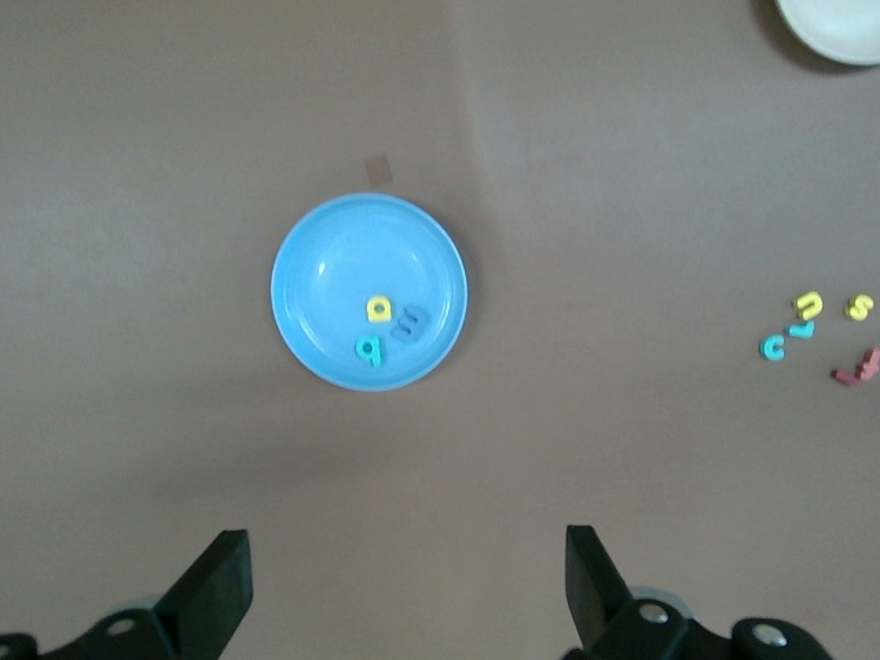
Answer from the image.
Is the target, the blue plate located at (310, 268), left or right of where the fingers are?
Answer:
left
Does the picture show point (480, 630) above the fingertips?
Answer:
no
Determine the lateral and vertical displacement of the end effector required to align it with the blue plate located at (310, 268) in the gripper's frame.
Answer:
left: 12.8 cm, up: 9.7 cm
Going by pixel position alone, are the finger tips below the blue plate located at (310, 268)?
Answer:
yes
